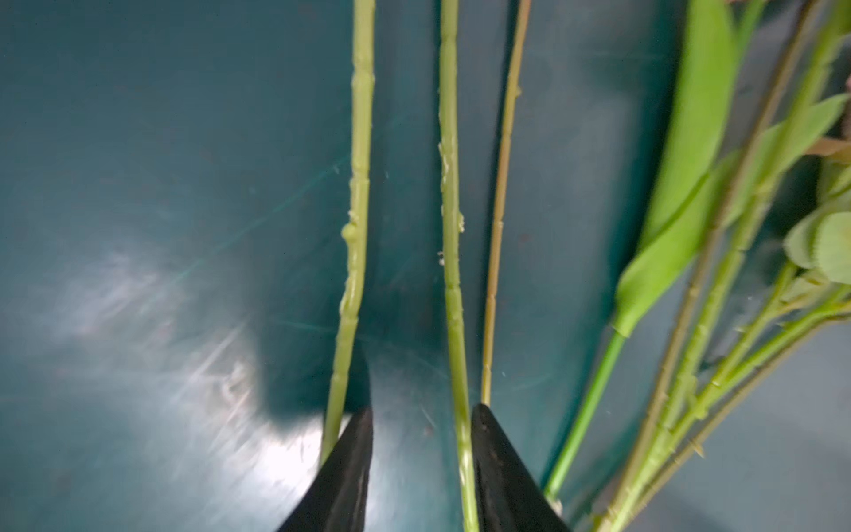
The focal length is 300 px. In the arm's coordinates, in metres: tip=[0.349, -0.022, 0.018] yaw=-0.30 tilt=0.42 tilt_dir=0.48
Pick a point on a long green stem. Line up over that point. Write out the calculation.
Long green stem: at (453, 220)
Spot straight below the gripper: (414, 409)
Error right in the image ≈ 0.013 m
Error up in the image ≈ 0.060 m
Image right, in the arm's axes = (cos(yaw), sin(yaw)) = (cos(-0.30), sin(-0.30)) = (0.955, -0.296)
Image up, in the arm's axes = (-sin(yaw), cos(yaw)) = (0.296, 0.955)
Move = error right × image right + error up × image up = 0.013 × (0.955, -0.296) + 0.060 × (0.296, 0.955) = (0.030, 0.053) m
New position = tip + move = (0.349, -0.022) + (0.030, 0.053) = (0.379, 0.031) m
Distance to move = √(0.030² + 0.053²) = 0.061 m
Lined up already (within 0.02 m)? 0.061 ≥ 0.02, so no
